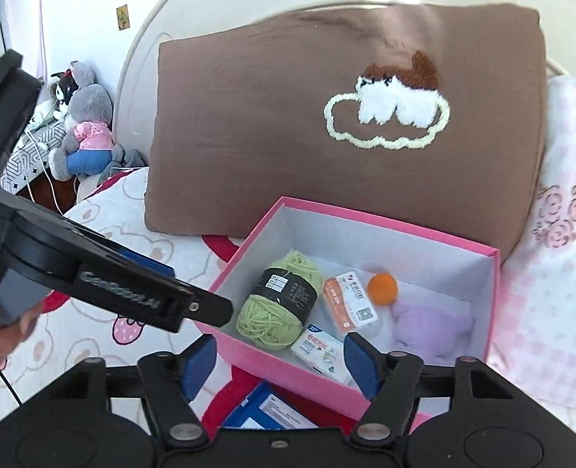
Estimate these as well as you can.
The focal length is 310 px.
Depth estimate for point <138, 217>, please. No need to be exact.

Roughly 59 centimetres from the viewpoint.

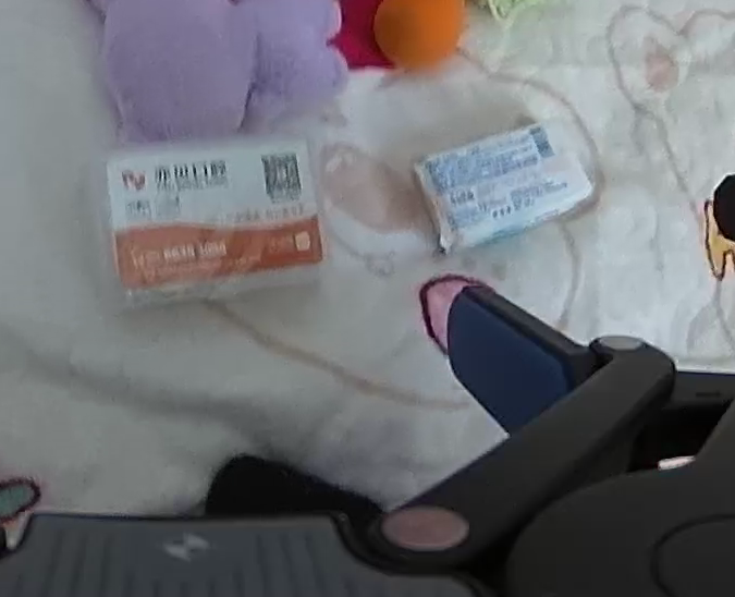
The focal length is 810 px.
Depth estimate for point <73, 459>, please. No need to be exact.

Roughly 29 centimetres from the viewpoint.

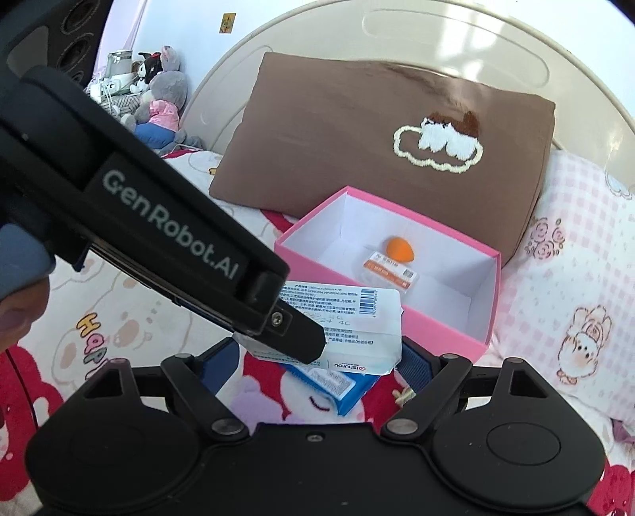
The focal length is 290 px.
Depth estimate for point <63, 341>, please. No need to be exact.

Roughly 28 centimetres from the viewpoint.

